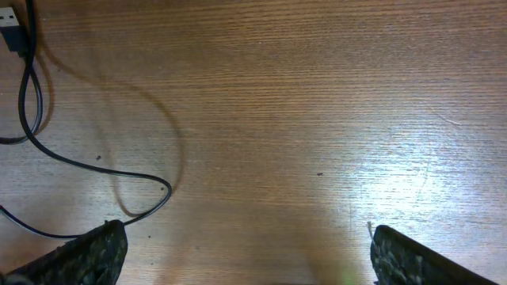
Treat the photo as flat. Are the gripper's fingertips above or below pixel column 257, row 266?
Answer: The gripper's fingertips appear above pixel column 257, row 266 in the photo.
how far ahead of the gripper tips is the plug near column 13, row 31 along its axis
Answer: I'd say 13.8 centimeters.
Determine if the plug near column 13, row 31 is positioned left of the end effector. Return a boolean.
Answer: true
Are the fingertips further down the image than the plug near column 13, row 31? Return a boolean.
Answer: True.
